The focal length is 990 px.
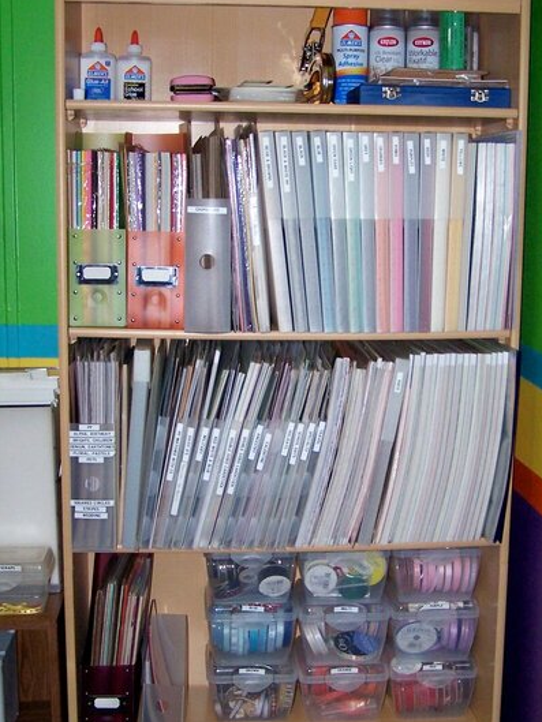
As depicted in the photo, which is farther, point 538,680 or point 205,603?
point 205,603

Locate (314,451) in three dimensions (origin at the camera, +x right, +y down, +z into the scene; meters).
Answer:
(0.09, 0.18, 2.00)

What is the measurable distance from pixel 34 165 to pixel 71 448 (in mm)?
725

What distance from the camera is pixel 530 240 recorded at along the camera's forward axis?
6.74 ft

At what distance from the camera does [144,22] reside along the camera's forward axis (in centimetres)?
227

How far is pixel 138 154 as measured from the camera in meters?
1.96

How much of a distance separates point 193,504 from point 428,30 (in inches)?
43.6

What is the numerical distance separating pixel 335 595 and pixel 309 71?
1.15 metres

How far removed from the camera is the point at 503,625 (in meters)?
2.07

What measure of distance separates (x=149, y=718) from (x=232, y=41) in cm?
154

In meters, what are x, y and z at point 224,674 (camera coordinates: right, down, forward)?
(-0.10, 0.70, 2.18)

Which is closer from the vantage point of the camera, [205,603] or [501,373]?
[501,373]

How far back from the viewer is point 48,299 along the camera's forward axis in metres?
2.35

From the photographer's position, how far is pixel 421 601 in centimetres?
215

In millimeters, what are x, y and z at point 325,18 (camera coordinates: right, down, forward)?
(122, -762, 2202)

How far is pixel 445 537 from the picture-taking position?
2.07 meters

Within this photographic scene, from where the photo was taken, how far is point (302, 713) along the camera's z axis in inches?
89.0

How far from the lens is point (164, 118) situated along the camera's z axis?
2187 millimetres

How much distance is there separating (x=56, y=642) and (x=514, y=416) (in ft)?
3.44

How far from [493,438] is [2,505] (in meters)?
1.04
